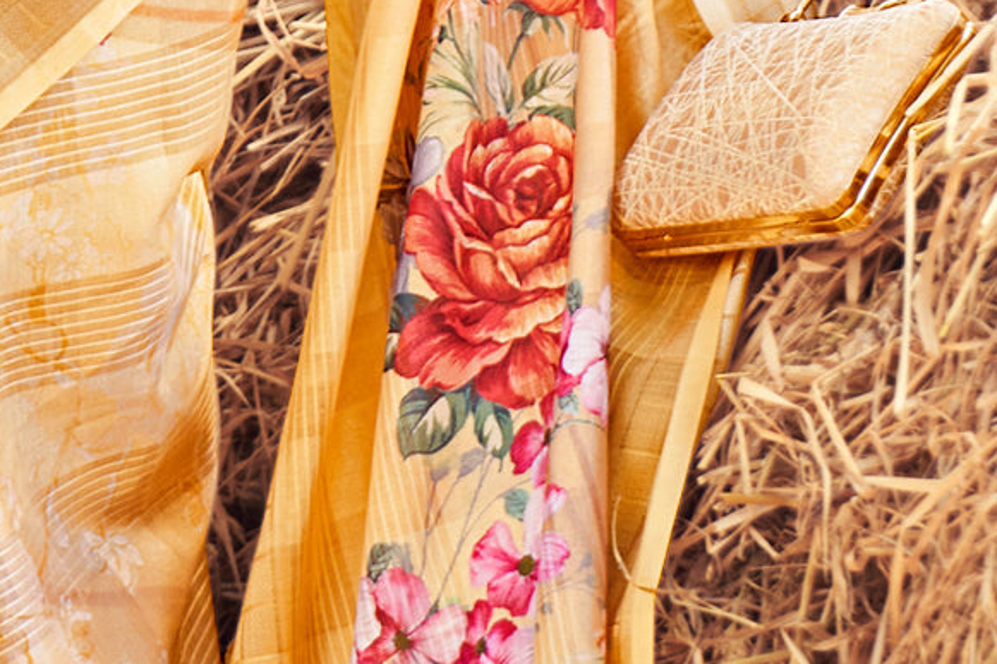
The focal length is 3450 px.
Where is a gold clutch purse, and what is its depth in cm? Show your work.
Pixel: (791, 126)
Opposite edges: (618, 232), (968, 21)
Size in the image = √((968 − 618)² + (232 − 21)²) = 409 px
Real size ≈ 18.2 cm
Depth = focal length × real size / size in the image = 3450 × 18.2 / 409 = 153.5 cm
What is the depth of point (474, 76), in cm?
161.7
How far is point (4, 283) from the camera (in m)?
1.617
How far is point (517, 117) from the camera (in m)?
1.610
